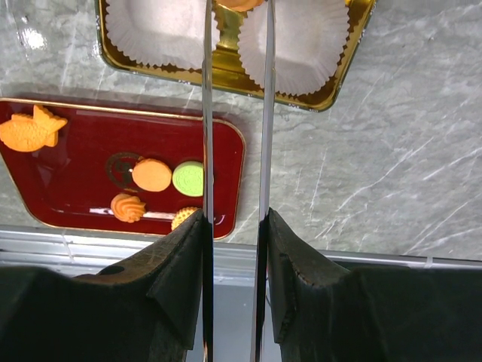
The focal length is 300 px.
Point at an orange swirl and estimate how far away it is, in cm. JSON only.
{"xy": [128, 207], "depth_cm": 34.3}
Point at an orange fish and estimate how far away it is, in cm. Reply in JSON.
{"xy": [25, 133], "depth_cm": 27.5}
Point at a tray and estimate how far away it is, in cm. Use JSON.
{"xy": [68, 182], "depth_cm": 33.4}
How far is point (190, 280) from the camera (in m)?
0.102
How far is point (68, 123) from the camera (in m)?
0.285
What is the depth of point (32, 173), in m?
0.321
